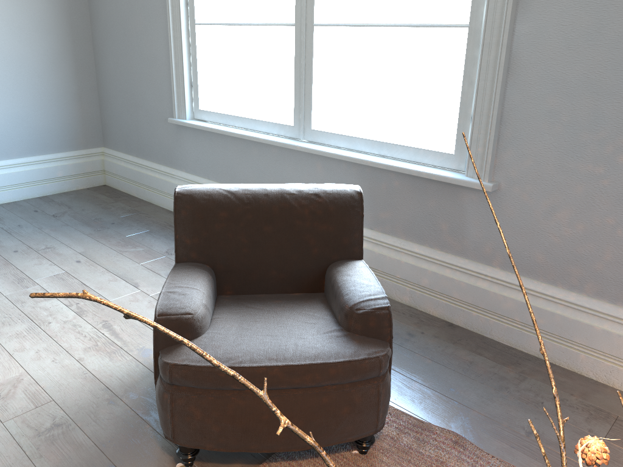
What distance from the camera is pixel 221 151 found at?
390cm

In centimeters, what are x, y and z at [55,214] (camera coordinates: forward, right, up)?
(433, -205, 13)

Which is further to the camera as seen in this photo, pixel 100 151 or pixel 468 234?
pixel 100 151

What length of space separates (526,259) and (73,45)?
4.17 metres

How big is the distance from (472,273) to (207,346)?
1.49 metres

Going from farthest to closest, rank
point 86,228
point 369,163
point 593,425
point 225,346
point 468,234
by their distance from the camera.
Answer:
point 86,228 → point 369,163 → point 468,234 → point 593,425 → point 225,346

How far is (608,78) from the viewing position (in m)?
2.10

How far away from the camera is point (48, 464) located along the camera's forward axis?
1.84m

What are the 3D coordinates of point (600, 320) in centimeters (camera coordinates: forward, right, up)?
(232, 124, -39)

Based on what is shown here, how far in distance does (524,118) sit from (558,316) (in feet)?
2.94

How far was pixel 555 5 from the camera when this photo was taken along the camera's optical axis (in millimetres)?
2172

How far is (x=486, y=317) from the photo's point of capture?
2.68m

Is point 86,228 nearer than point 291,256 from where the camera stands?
No

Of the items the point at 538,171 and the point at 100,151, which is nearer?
the point at 538,171

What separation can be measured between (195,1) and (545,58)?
252cm

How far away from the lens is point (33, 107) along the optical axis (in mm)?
4593

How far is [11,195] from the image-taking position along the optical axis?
4.60 meters

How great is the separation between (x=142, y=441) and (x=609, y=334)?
6.34 feet

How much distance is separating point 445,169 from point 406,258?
54cm

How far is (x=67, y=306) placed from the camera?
2893 millimetres

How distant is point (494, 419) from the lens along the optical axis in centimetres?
211

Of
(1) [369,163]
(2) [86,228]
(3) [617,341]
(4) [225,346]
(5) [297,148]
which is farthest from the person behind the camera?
(2) [86,228]

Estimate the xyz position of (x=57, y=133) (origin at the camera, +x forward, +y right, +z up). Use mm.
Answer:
(4793, -2257, 858)
